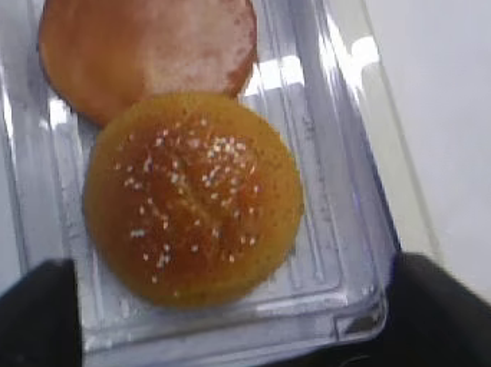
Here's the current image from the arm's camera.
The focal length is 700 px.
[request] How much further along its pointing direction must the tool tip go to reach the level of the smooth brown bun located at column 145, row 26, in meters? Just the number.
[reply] 0.205
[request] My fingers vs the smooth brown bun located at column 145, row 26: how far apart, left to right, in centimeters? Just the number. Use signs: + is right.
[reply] -3.3
